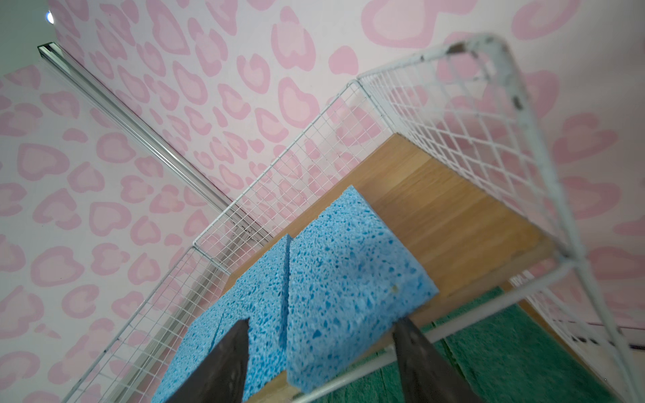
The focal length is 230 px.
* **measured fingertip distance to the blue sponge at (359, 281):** 27 mm
